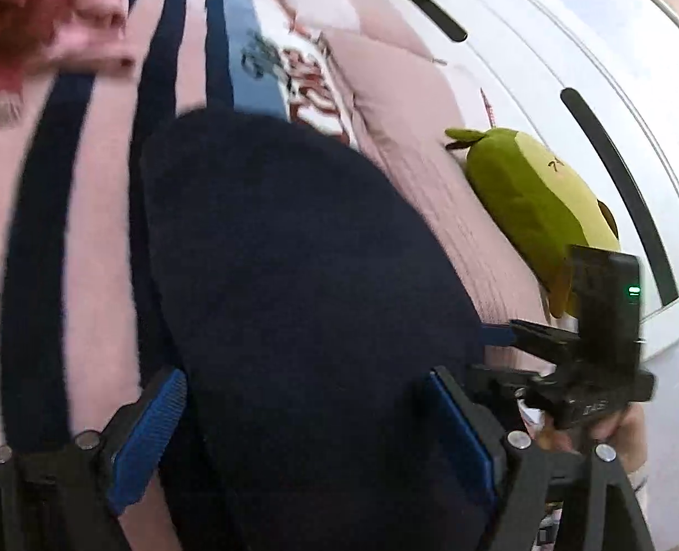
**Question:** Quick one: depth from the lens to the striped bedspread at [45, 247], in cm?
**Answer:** 11.0 cm

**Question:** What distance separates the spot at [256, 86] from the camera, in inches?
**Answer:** 12.4 in

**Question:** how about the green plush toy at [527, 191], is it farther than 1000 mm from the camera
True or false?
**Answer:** false

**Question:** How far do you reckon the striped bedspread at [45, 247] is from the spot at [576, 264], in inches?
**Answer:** 13.4 in

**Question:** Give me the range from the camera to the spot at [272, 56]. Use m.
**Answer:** 0.379 m

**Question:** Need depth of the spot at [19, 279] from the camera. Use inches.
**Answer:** 3.7 in

